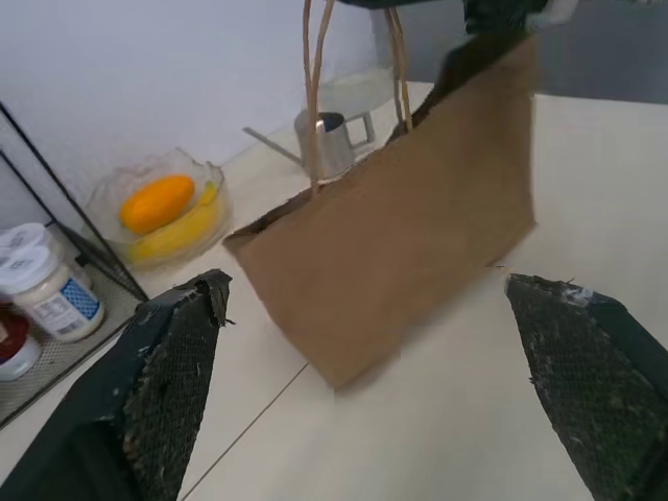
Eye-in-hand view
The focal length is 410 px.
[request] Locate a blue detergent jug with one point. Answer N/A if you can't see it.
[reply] N/A
